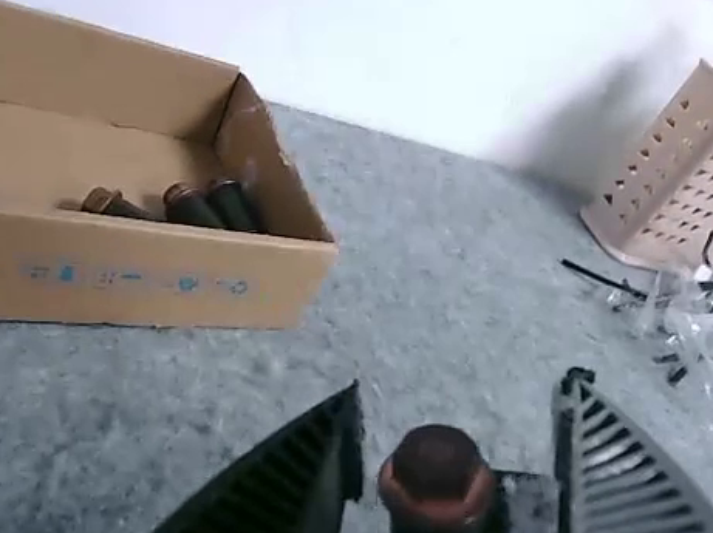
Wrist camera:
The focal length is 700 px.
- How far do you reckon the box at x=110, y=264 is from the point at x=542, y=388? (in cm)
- About 24.3 cm apart.
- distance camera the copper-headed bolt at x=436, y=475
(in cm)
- Looks like 12.0 cm.
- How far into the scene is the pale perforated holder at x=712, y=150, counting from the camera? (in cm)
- About 51.8 cm from the camera.
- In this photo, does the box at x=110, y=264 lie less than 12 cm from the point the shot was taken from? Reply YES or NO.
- NO
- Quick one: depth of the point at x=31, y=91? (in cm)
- Approximately 35.6 cm.
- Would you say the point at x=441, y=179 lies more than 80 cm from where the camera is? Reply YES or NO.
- NO
